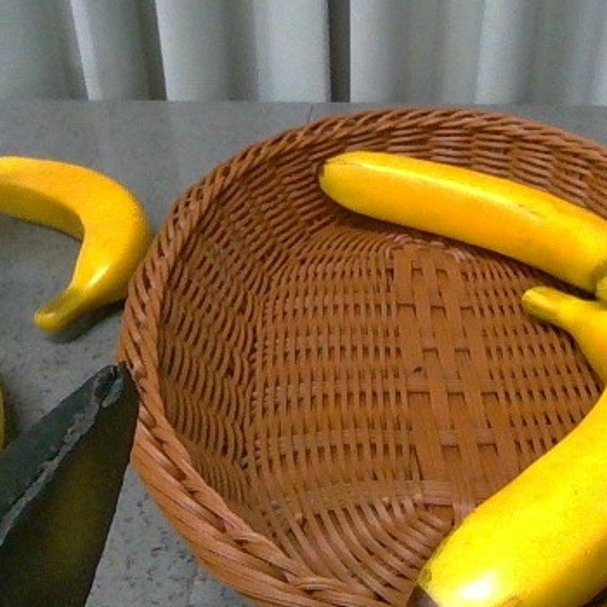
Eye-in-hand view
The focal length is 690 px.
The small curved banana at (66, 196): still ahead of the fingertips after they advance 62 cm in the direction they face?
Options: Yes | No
No
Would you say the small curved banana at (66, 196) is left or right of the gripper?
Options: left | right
left
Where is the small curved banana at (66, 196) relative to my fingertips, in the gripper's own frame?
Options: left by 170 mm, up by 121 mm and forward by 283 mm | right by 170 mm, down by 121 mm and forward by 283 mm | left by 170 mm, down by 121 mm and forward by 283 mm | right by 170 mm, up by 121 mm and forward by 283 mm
left by 170 mm, down by 121 mm and forward by 283 mm
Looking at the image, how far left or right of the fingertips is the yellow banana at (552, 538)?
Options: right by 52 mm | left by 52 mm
right by 52 mm
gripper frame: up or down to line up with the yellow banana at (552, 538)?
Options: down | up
down
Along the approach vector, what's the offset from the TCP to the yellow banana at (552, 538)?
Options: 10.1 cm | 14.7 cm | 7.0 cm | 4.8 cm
4.8 cm
